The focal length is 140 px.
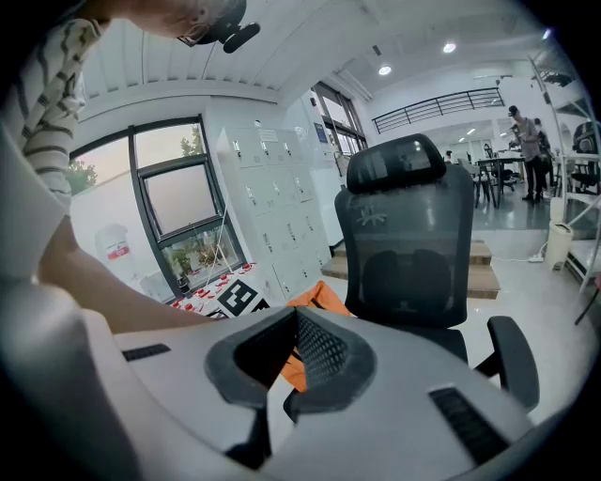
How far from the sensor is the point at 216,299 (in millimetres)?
206

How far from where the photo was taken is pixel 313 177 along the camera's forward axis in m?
1.675

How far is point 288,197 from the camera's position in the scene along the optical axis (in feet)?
4.714

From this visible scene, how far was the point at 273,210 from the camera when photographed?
4.353ft

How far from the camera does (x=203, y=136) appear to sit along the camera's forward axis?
139.0cm

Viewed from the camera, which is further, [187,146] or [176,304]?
[187,146]

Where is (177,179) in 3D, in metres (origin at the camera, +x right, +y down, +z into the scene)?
(-1.474, -0.706, 1.336)

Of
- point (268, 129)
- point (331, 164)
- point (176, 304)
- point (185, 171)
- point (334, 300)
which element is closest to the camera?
point (334, 300)

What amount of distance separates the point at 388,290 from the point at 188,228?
1.878 meters

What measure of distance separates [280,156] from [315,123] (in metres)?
1.834

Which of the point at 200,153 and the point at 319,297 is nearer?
the point at 319,297

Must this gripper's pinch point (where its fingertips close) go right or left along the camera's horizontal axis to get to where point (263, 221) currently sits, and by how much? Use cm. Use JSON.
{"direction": "left", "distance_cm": 31.5}

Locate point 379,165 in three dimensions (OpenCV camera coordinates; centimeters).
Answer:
(29.0, -26.0, 43.7)

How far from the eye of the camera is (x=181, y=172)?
135.7cm

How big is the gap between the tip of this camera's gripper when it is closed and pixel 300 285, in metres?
1.490

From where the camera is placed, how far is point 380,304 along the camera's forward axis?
1.601ft

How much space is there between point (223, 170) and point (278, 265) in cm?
114.9

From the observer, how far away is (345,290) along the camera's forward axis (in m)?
1.361

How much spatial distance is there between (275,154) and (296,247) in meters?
0.996

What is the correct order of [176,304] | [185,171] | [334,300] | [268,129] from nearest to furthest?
[334,300] < [176,304] < [268,129] < [185,171]

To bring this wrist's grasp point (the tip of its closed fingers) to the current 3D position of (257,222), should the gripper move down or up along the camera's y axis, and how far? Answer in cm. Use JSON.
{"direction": "up", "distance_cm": 19.5}

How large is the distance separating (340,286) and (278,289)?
659mm

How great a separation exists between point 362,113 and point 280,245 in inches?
246.52

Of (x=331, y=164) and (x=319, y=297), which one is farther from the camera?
(x=331, y=164)

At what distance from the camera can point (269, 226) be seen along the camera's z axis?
1.295 meters

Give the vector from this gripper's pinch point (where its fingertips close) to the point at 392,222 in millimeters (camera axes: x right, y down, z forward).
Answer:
(341, -110, 348)

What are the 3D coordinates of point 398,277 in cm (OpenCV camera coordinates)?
(35.9, 14.2, 44.1)
